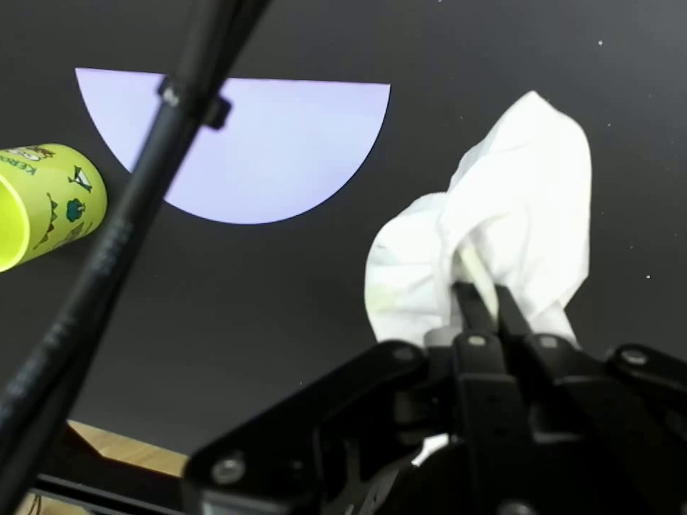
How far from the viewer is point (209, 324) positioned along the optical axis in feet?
1.694

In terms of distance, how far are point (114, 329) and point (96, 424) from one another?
0.406ft

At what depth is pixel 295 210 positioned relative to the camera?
1.503 feet

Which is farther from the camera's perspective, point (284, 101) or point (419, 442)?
point (284, 101)

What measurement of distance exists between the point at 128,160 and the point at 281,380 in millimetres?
245

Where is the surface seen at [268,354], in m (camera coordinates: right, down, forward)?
(-0.072, 0.094, 0.515)

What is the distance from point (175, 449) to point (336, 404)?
1.762 feet

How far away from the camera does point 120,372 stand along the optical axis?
55.6 cm

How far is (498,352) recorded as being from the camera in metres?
0.121

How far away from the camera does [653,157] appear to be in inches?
15.35

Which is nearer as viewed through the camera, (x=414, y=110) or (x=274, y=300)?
(x=414, y=110)

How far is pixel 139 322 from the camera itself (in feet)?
1.739

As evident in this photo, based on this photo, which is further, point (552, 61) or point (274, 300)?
point (274, 300)

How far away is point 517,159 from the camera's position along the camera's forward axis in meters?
0.171

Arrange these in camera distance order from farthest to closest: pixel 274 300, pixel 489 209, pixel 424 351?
pixel 274 300 → pixel 489 209 → pixel 424 351

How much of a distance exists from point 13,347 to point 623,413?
24.38 inches

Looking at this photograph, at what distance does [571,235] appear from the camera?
0.168 metres

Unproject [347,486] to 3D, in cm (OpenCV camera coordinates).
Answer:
(0.1, 4.6, 10.6)

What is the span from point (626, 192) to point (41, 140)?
1.632 ft

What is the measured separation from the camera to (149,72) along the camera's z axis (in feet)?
1.459

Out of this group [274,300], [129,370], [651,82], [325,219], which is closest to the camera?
[651,82]

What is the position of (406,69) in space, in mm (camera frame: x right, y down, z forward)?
(50, -146, 405)

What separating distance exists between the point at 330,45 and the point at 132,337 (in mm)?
339
